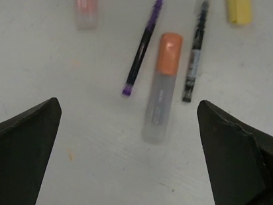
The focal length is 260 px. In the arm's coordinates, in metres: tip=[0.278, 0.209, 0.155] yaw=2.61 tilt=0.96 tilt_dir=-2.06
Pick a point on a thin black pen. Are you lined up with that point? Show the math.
Thin black pen: at (195, 50)
Spot straight below the gripper: (141, 101)
Error right in the image ≈ 0.059 m
Error up in the image ≈ 0.056 m
Image right, in the arm's axes = (cos(yaw), sin(yaw)) = (cos(2.61), sin(2.61)) = (-0.862, 0.507)
Image up, in the arm's axes = (-sin(yaw), cos(yaw)) = (-0.507, -0.862)
Move = error right × image right + error up × image up = 0.059 × (-0.862, 0.507) + 0.056 × (-0.507, -0.862) = (-0.079, -0.018) m
Goal = tip + move = (0.278, 0.209) + (-0.079, -0.018) = (0.199, 0.191) m
Length of the move = √((-0.079)² + (-0.018)²) = 0.081 m
Lined up (within 0.02 m)? 0.081 ≥ 0.02, so no
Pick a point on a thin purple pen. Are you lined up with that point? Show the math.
Thin purple pen: at (142, 46)
Spot straight below the gripper: (141, 101)
Error right in the image ≈ 0.001 m
Error up in the image ≈ 0.060 m
Image right, in the arm's axes = (cos(yaw), sin(yaw)) = (cos(2.61), sin(2.61)) = (-0.862, 0.507)
Image up, in the arm's axes = (-sin(yaw), cos(yaw)) = (-0.507, -0.862)
Move = error right × image right + error up × image up = 0.001 × (-0.862, 0.507) + 0.060 × (-0.507, -0.862) = (-0.031, -0.051) m
Goal = tip + move = (0.278, 0.209) + (-0.031, -0.051) = (0.247, 0.158) m
Length of the move = √((-0.031)² + (-0.051)²) = 0.060 m
Lined up (within 0.02 m)? 0.060 ≥ 0.02, so no
